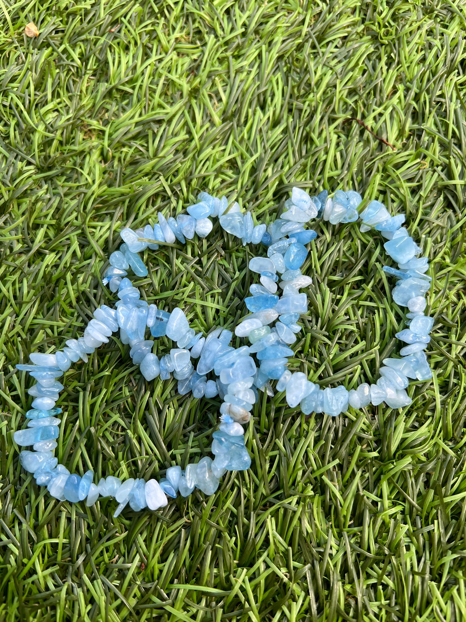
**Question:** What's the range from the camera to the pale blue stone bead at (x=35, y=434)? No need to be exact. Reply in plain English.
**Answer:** The pale blue stone bead at (x=35, y=434) sits 20 cm from the camera.

